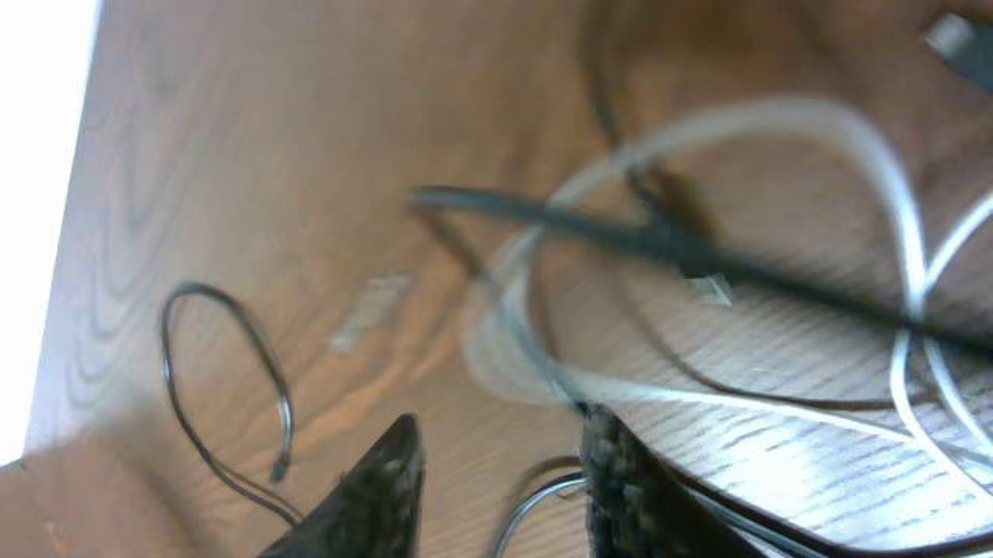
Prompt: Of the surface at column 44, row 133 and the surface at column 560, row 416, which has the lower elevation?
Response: The surface at column 560, row 416 is lower.

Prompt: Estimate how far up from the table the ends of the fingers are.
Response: I'd estimate 0.108 meters.

